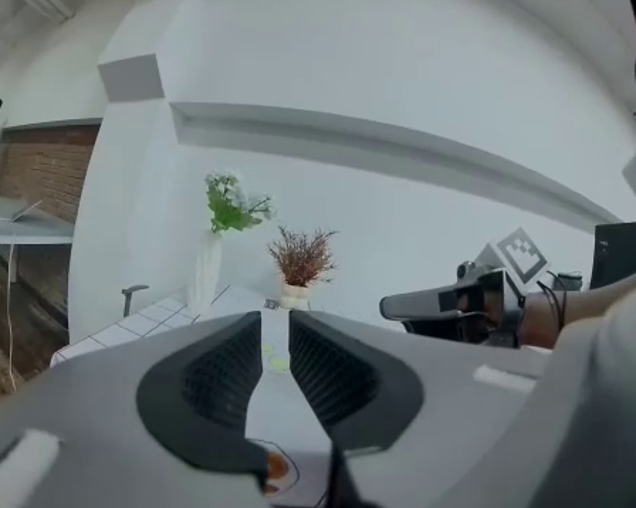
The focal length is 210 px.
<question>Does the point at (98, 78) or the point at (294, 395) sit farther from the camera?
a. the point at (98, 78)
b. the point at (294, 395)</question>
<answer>a. the point at (98, 78)</answer>
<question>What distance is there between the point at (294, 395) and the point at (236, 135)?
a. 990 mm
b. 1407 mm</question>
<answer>a. 990 mm</answer>
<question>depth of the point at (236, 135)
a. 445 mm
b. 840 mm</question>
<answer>b. 840 mm</answer>
